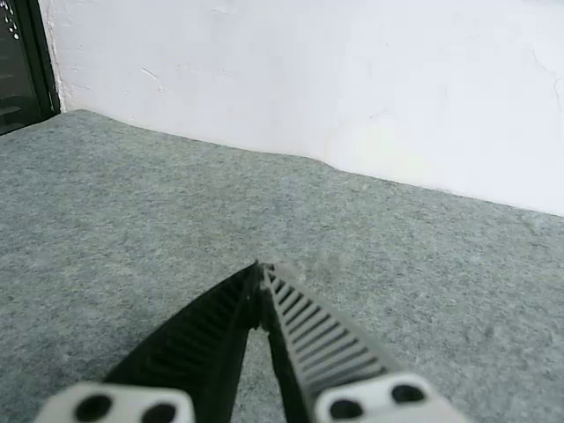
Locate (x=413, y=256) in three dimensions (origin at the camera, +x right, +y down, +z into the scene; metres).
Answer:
(0.111, 0.037, 0.335)

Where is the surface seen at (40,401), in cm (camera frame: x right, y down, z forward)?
(-12.4, 9.8, 20.5)

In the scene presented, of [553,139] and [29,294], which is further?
[553,139]

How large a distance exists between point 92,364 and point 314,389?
18.9 cm

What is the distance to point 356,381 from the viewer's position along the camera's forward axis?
8.3 cm

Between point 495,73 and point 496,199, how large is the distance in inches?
5.23

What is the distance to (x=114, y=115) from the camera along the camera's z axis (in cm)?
51.0

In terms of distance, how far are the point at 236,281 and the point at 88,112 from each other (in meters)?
0.49

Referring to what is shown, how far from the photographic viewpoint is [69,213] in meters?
0.34

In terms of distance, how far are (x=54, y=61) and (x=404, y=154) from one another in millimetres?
432

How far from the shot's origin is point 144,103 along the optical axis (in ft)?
1.61

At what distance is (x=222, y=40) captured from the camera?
42.3cm

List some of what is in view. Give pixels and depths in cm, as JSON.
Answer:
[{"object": "white wall", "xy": [352, 79], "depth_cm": 40.7}]

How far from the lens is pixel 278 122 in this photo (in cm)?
45.4

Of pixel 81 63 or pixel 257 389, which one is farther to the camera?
pixel 81 63

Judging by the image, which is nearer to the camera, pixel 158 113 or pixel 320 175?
pixel 320 175

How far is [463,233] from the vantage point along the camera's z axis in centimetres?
37.1

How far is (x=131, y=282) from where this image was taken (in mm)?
280
